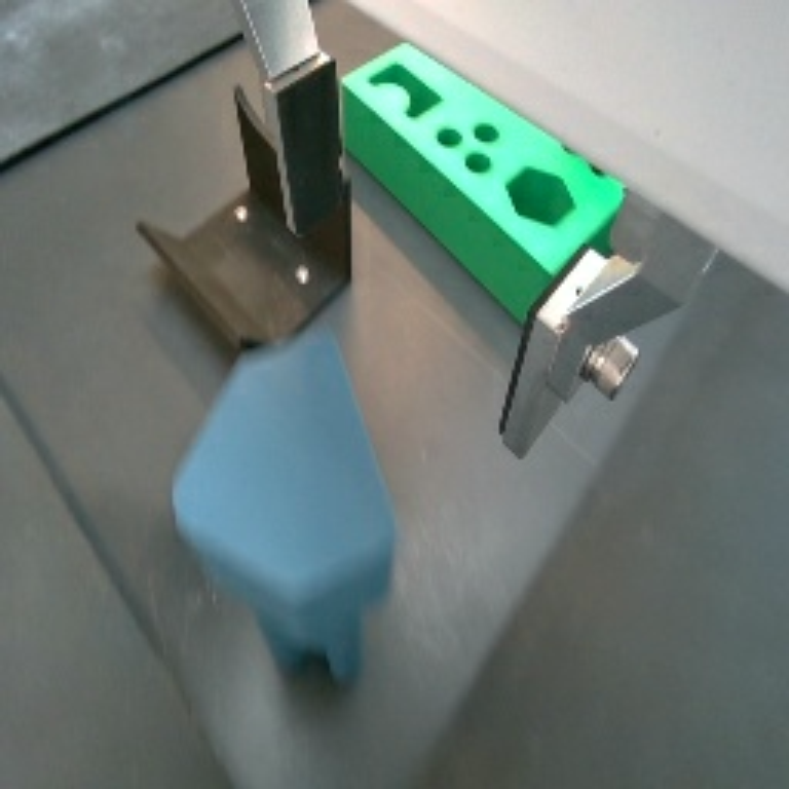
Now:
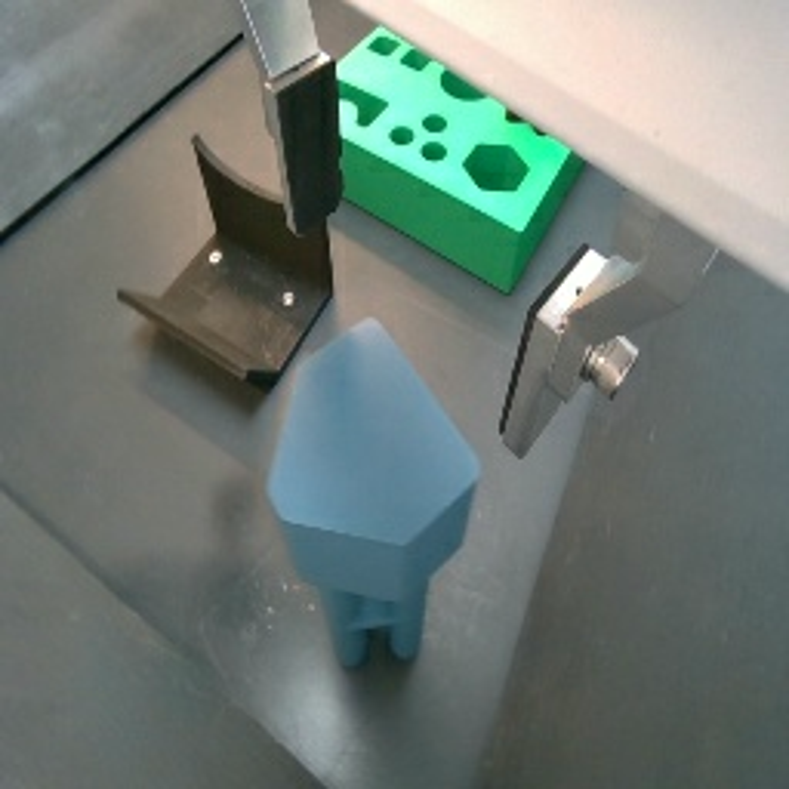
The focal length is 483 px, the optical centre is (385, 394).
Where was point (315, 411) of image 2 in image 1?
[244, 417]
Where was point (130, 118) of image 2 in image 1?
[193, 52]
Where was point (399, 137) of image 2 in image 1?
[446, 138]
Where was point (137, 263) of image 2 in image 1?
[168, 198]
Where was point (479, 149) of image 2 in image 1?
[527, 173]
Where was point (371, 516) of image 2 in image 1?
[268, 550]
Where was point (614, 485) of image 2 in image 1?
[593, 576]
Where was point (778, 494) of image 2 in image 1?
[762, 659]
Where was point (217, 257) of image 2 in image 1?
[242, 213]
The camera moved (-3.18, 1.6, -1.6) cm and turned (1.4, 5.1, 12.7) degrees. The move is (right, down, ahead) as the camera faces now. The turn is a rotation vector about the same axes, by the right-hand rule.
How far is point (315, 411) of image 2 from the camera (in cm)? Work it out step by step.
Match in image 1: (244, 417)
Lens distortion: small
Corrected for the turn = (244, 417) rotated by (-1.4, -5.1, -12.7) degrees = (206, 466)
Shift in x = 206 − 315 = -109 px
Pixels from centre = 206 − 385 = -179 px
Depth = (focal length × move right − pixels from centre × move ahead) ÷ shift = (483 × (-3.18) − (-179) × (-1.6)) ÷ (-109) = (-1535.94 − 286.4) ÷ (-109) = -1822.34 ÷ (-109) = 16.7 cm
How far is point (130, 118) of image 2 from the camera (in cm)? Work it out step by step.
Match in image 1: (193, 52)
Lens distortion: small, but non-square pixels can throw off triangulation
Depth ≈ 50.2 cm
